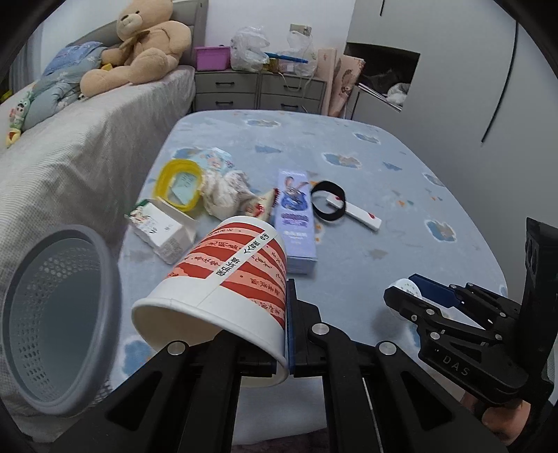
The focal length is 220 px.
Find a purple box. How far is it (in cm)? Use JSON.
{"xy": [296, 223], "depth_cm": 23.4}
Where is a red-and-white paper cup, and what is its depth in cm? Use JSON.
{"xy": [237, 265], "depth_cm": 8.7}
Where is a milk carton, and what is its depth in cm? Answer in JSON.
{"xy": [160, 230], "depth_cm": 20.7}
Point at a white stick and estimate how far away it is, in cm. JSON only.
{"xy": [359, 214], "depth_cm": 28.9}
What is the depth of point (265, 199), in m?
0.224
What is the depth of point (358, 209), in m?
0.293
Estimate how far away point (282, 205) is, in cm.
24.9
